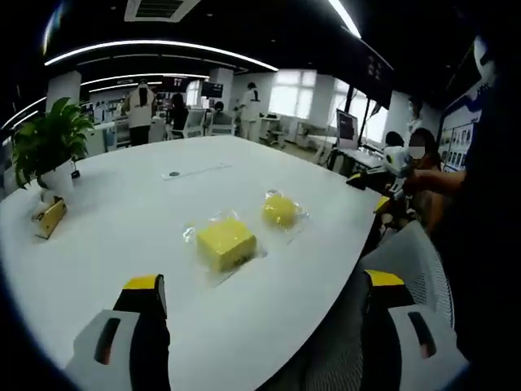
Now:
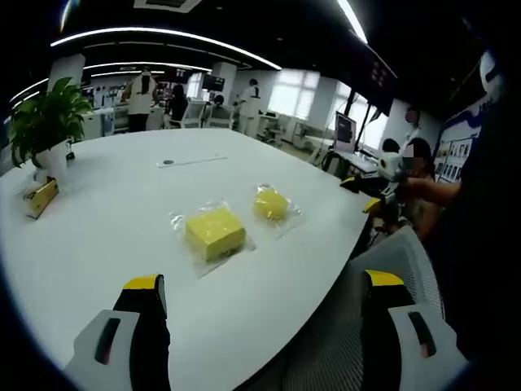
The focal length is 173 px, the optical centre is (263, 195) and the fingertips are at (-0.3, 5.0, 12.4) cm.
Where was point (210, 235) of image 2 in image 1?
[221, 246]
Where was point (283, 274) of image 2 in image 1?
[295, 278]
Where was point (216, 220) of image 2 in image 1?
[227, 230]
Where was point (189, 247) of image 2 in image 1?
[201, 258]
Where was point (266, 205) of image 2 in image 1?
[275, 211]
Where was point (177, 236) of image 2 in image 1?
[189, 248]
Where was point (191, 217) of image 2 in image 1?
[202, 229]
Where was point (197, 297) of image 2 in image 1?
[211, 306]
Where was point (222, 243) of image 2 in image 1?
[234, 253]
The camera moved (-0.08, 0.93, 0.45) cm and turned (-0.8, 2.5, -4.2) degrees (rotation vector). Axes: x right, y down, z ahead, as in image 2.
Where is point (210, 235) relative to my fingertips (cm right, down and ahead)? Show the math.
Match in image 1: (221, 246)
Lens distortion: small
Corrected for the turn = (221, 246) rotated by (0.8, -2.5, 4.2) degrees = (210, 240)
Parallax in y = 240 - 235 = 5 px, too small to triangulate
Depth by eye ≈ 25.2 cm
Right of the camera ≈ -8.2 cm
Down from the camera ≈ 6.1 cm
Offset = (right, down, depth) - fingertips = (-8.2, 6.1, 25.2) - (-0.3, 5.0, 12.4) = (-7.9, 1.1, 12.8) cm
Would closing now pinch that exact spot? no
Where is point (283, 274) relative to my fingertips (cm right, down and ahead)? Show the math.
Match in image 1: (295, 278)
Lens distortion: small
Corrected for the turn = (295, 278) rotated by (0.8, -2.5, 4.2) degrees = (281, 276)
Parallax in x = 281 - 283 = -2 px, too small to triangulate
Depth by eye ≈ 26.9 cm
Right of the camera ≈ 3.4 cm
Down from the camera ≈ 13.2 cm
Offset = (right, down, depth) - fingertips = (3.4, 13.2, 26.9) - (-0.3, 5.0, 12.4) = (3.7, 8.2, 14.5) cm
Would closing now pinch that exact spot? no
